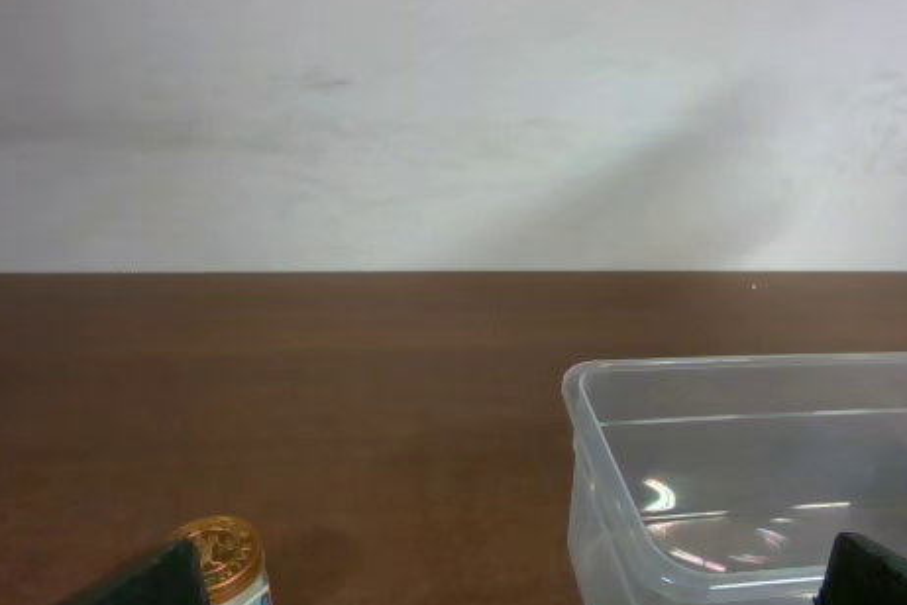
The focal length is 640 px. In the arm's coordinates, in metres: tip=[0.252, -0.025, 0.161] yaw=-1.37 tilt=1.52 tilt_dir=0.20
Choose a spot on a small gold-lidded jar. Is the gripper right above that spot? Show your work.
Small gold-lidded jar: pixel (224, 537)
Going straight down, the gripper lands: below the picture
Error right in the picture ~ -0.106 m
Error up in the picture ~ 0.115 m
Picture right, in the arm's axes = (cos(yaw), sin(yaw)) = (cos(-1.37), sin(-1.37)) = (0.199, -0.980)
Picture up, in the arm's axes = (-sin(yaw), cos(yaw)) = (0.980, 0.199)
Move = error right * picture right + error up * picture up = -0.106 * (0.199, -0.980) + 0.115 * (0.980, 0.199) = (0.092, 0.127) m
Goal = tip + move = (0.252, -0.025) + (0.092, 0.127) = (0.344, 0.102) m
Distance to move = sqrt(0.092**2 + 0.127**2) = 0.157 m
Lined up (within 0.02 m)? 0.157 >= 0.02, so no
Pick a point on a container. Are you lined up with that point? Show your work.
Container: pixel (750, 454)
Going straight down, the gripper lands: below the picture
Error right in the picture ~ 0.131 m
Error up in the picture ~ 0.197 m
Picture right, in the arm's axes = (cos(yaw), sin(yaw)) = (cos(-1.37), sin(-1.37)) = (0.199, -0.980)
Picture up, in the arm's axes = (-sin(yaw), cos(yaw)) = (0.980, 0.199)
Move = error right * picture right + error up * picture up = 0.131 * (0.199, -0.980) + 0.197 * (0.980, 0.199) = (0.219, -0.089) m
Goal = tip + move = (0.252, -0.025) + (0.219, -0.089) = (0.471, -0.114) m
Distance to move = sqrt(0.219**2 + (-0.089)**2) = 0.236 m
Lined up (within 0.02 m)? 0.236 >= 0.02, so no
